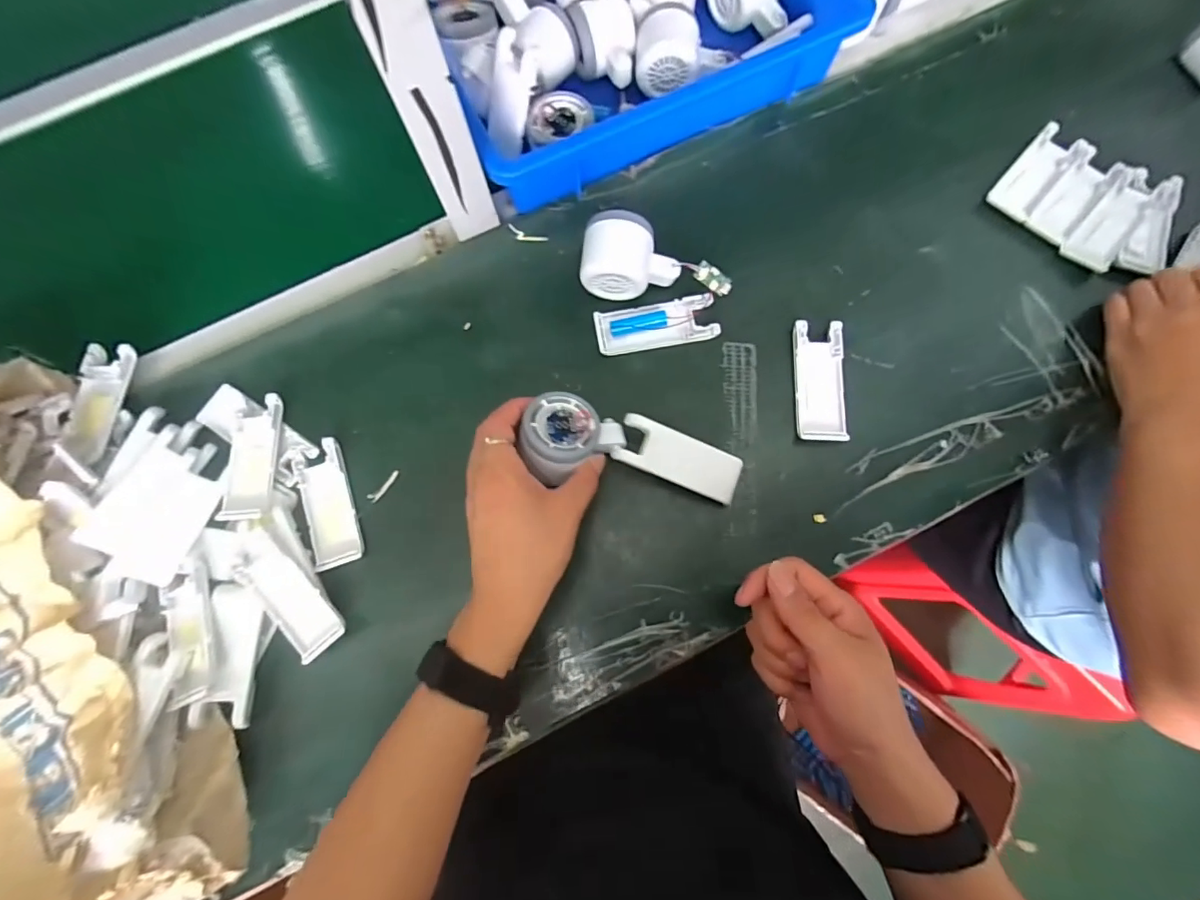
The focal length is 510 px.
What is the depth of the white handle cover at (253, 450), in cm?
41.6
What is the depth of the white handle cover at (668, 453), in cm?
40.1
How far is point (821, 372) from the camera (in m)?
0.420
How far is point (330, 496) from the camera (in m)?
0.413
